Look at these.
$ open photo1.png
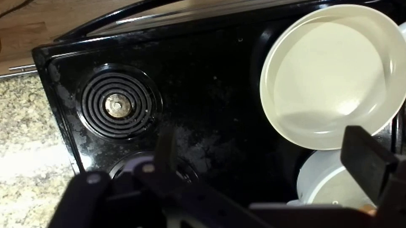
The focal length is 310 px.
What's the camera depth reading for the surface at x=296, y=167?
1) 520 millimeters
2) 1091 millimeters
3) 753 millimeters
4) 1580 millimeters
3
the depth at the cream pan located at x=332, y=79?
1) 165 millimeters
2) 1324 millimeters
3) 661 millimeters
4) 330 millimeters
3
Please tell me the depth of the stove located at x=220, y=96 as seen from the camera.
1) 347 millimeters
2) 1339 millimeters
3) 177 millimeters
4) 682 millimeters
4
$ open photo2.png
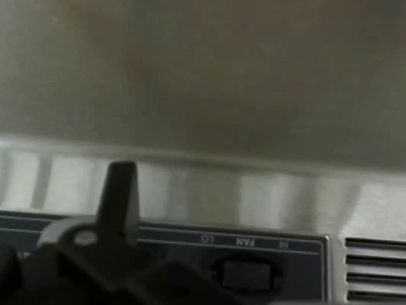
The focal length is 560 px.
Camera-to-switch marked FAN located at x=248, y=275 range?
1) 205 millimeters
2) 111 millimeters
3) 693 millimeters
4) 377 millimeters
1
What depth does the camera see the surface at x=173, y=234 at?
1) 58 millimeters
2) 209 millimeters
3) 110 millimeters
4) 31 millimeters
2
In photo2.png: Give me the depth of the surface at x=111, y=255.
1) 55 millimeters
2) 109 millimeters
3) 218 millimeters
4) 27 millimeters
2
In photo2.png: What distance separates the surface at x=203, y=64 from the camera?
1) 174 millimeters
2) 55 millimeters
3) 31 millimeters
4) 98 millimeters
1
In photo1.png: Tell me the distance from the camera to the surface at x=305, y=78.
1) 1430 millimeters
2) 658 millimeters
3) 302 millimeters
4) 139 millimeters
2
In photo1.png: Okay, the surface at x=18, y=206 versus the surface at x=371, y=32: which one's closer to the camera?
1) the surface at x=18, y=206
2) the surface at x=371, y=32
2
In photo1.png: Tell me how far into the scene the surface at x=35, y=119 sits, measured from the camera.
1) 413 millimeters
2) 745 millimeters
2
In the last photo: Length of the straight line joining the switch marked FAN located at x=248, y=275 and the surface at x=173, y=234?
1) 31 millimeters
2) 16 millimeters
1
